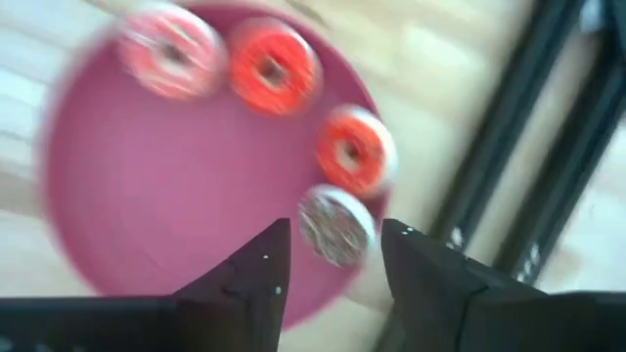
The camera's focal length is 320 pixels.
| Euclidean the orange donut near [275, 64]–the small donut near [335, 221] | 91mm |
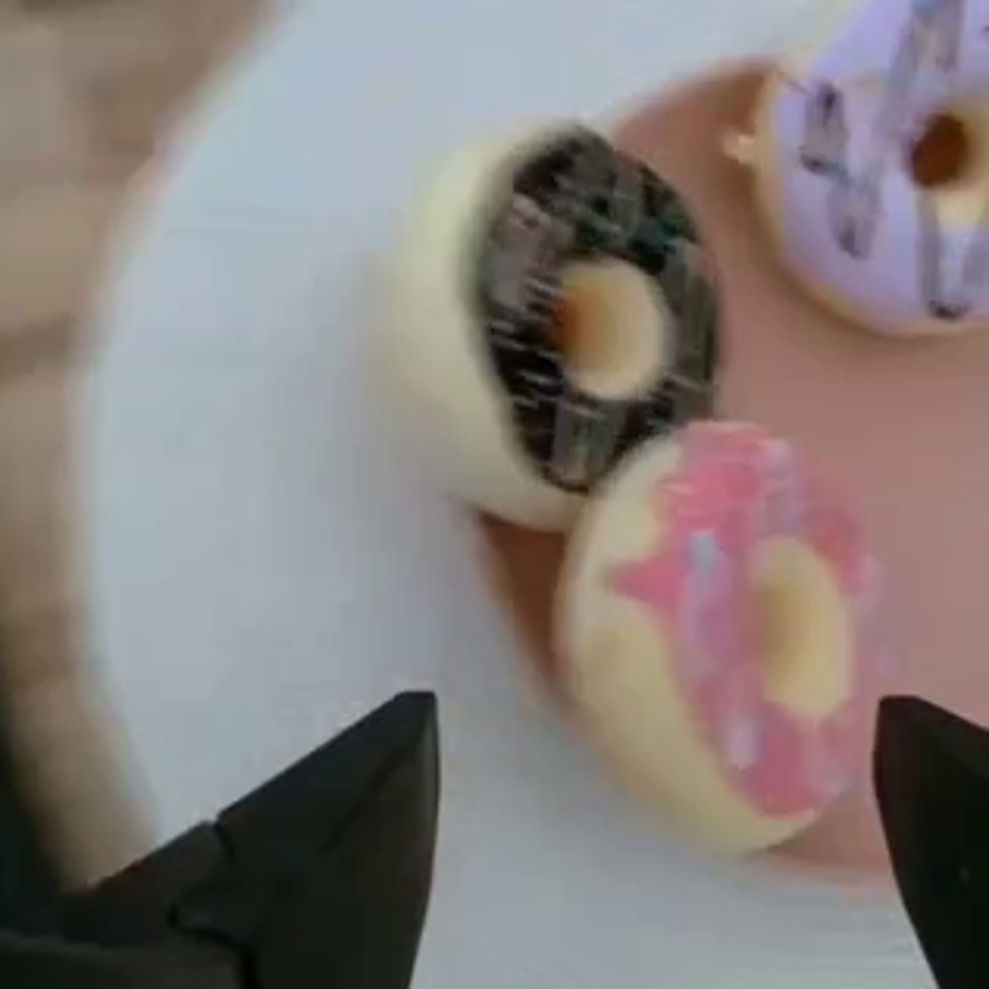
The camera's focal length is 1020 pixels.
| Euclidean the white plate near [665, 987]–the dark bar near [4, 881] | 146mm |
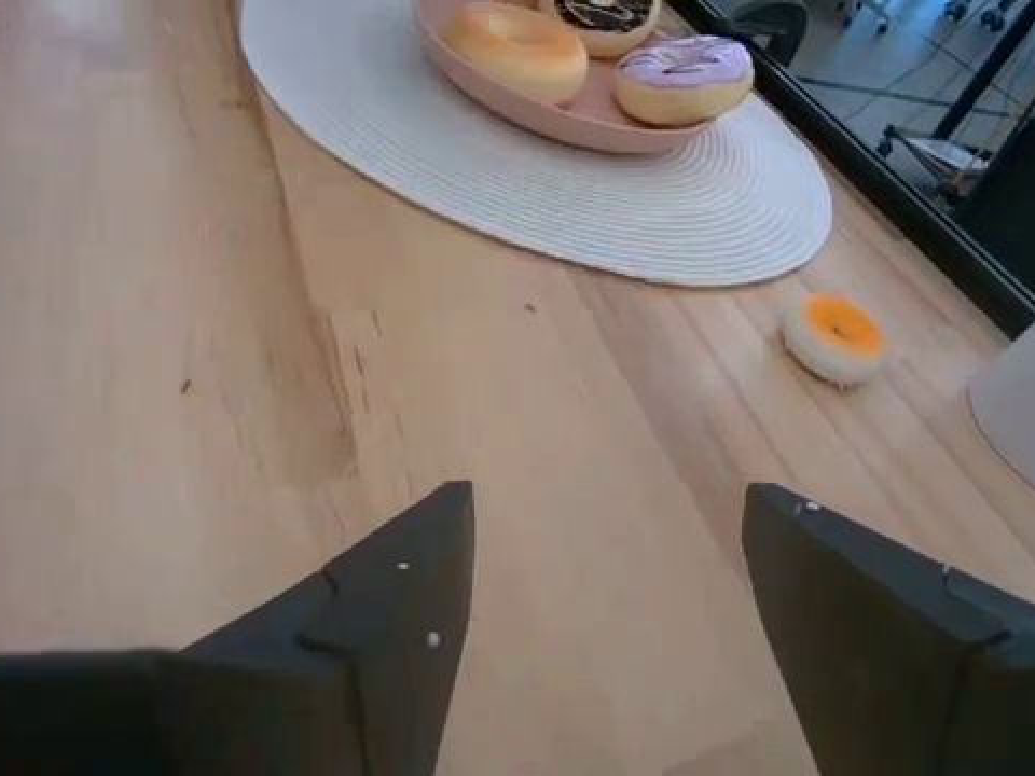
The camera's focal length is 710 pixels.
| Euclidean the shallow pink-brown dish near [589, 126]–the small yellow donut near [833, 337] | 167mm |
